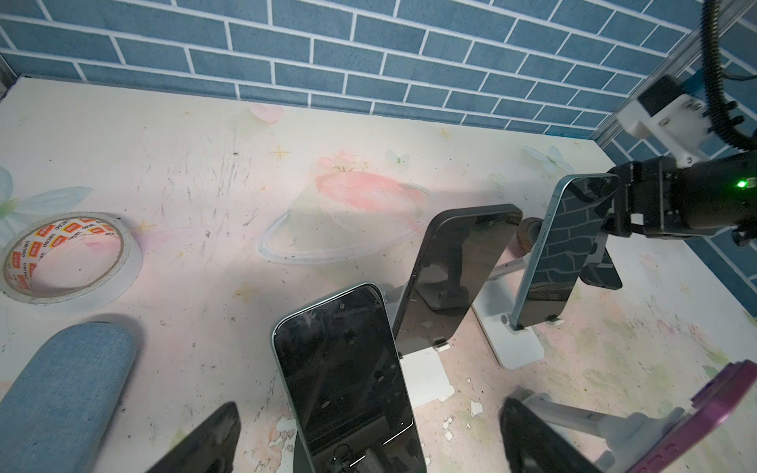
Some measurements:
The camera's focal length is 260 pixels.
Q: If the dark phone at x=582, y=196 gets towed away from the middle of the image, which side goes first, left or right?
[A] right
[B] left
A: [A] right
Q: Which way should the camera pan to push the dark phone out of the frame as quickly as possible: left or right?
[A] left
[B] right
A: [A] left
